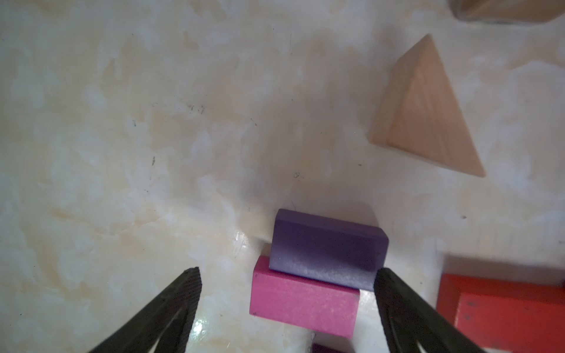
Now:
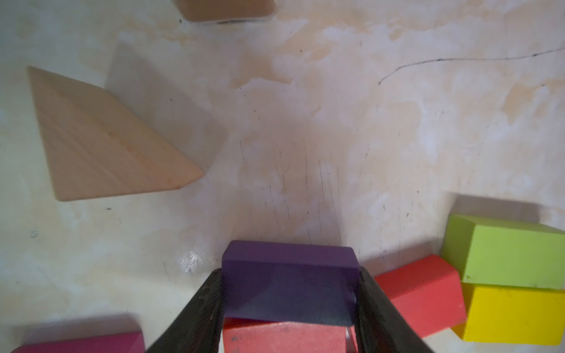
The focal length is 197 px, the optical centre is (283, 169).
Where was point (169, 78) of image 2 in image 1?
[447, 56]
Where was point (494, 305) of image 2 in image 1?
out of view
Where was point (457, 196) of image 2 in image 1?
out of view
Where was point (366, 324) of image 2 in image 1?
on the gripper
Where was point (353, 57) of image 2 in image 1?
out of view
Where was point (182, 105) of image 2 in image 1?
[452, 81]
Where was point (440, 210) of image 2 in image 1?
out of view
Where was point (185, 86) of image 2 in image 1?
[461, 64]
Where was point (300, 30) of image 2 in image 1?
out of view
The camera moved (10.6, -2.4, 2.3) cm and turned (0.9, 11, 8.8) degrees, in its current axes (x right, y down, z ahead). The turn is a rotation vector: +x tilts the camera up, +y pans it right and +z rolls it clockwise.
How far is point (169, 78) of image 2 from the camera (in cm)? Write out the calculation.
Match in image 1: (447, 56)
Lens distortion: small, but non-square pixels can throw off triangulation
Depth by eye ≈ 9.1 cm
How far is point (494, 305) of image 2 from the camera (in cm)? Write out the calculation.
Match in image 1: out of view, so can't triangulate
Depth by eye ≈ 10.5 cm
